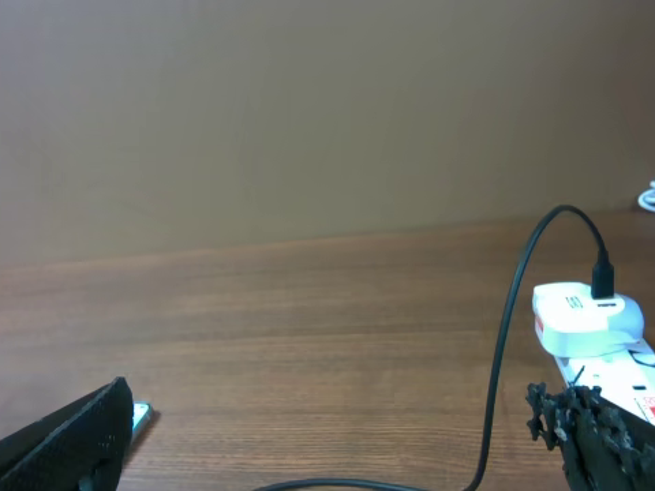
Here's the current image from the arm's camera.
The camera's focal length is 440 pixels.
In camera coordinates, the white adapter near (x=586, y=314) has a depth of 12.0 inches.
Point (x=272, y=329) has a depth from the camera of 17.9 inches.
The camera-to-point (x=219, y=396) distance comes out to 14.8 inches.
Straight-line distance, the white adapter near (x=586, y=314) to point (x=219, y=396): 11.6 inches.
